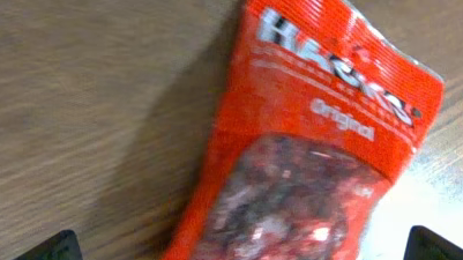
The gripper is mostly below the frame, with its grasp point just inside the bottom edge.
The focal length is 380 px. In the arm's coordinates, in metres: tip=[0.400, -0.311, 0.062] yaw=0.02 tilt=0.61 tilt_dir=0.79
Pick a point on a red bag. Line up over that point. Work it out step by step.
Red bag: at (330, 104)
Where the gripper would land: (168, 189)
Offset right in the picture ~ 0.059 m
Offset up in the picture ~ 0.036 m
Picture right, in the arm's axes = (cos(yaw), sin(yaw)) = (cos(0.02), sin(0.02)) = (1.000, 0.020)
Picture up, in the arm's axes = (-sin(yaw), cos(yaw)) = (-0.020, 1.000)
Move = offset right * picture right + offset up * picture up = 0.059 * (1.000, 0.020) + 0.036 * (-0.020, 1.000) = (0.058, 0.037) m
Target = tip + move = (0.400, -0.311) + (0.058, 0.037) = (0.458, -0.274) m
Length of the move = sqrt(0.058**2 + 0.037**2) = 0.069 m
Lined up before moving (within 0.02 m)? 0.069 >= 0.02, so no
